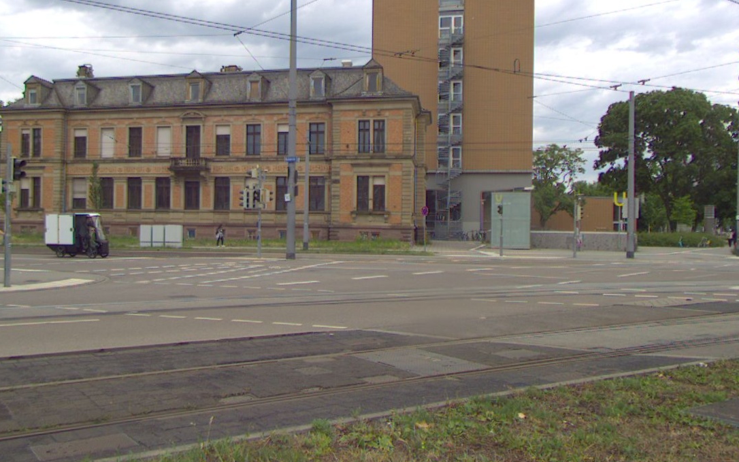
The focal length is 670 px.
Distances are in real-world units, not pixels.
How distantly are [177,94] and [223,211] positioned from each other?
34.4 ft

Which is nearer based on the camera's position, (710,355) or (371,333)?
(710,355)

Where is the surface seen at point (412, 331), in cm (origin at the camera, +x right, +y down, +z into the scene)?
(56, 134, 951)

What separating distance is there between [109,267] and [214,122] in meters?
33.3

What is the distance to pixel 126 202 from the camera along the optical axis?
54.5 m

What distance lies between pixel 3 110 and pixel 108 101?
1000 centimetres

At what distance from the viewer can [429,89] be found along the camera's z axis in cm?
7860

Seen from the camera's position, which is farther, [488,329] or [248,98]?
[248,98]

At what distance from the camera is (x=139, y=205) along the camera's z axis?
177ft

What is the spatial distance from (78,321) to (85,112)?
1988 inches

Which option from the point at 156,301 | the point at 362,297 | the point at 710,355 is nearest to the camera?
the point at 710,355

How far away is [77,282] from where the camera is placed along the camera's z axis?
1623 cm

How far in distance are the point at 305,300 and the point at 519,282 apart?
7875 mm

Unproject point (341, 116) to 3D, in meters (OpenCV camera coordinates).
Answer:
(-2.19, -8.51, 51.66)

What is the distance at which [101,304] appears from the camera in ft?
37.5

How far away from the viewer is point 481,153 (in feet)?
256

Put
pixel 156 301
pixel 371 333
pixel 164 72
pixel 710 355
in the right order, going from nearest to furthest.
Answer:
pixel 710 355
pixel 371 333
pixel 156 301
pixel 164 72

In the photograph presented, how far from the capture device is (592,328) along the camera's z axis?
1045cm

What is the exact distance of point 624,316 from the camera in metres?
12.2

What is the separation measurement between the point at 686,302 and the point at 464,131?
65.3 metres

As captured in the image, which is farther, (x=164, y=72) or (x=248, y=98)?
(x=164, y=72)

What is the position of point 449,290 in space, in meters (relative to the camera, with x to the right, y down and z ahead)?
(1.79, 1.31, 15.90)

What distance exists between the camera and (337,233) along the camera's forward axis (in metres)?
51.6
